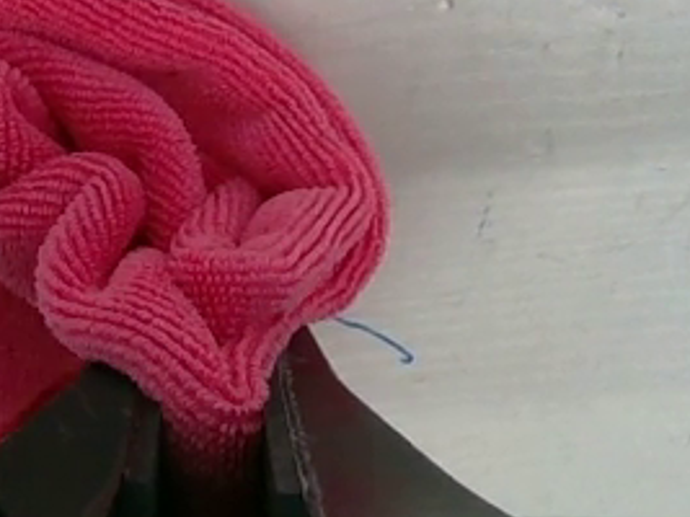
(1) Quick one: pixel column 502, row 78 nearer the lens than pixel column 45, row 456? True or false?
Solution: False.
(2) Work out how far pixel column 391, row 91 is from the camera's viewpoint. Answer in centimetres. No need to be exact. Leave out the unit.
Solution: 17
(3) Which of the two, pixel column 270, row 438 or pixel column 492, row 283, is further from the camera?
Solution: pixel column 492, row 283
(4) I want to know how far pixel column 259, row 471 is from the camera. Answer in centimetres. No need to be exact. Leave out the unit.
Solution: 11
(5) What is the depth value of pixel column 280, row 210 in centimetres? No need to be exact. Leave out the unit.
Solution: 13
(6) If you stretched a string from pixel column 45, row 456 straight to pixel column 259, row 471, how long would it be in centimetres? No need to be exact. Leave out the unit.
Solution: 3
